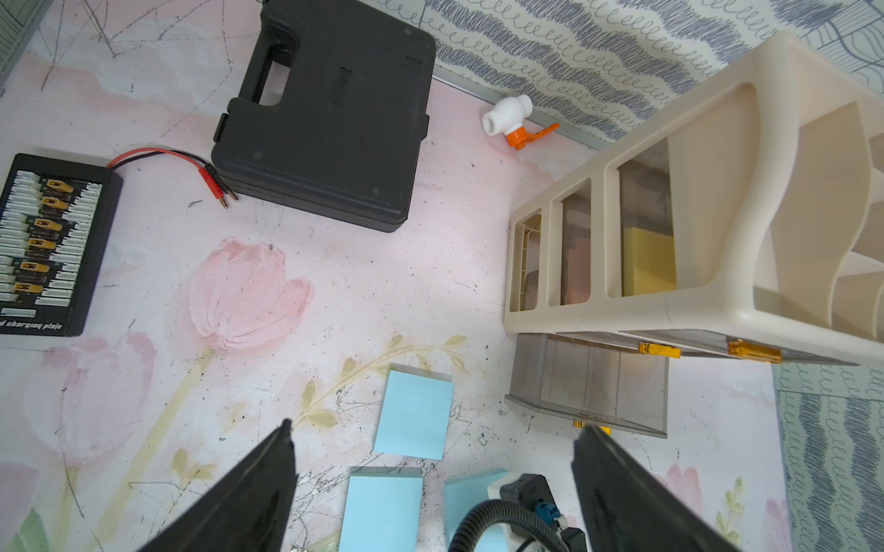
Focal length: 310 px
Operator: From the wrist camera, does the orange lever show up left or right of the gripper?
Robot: right
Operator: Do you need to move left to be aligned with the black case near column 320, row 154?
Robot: Yes.
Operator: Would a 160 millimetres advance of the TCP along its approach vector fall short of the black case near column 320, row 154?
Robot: Yes.
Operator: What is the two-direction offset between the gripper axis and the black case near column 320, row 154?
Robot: 112 millimetres left, 44 millimetres up.
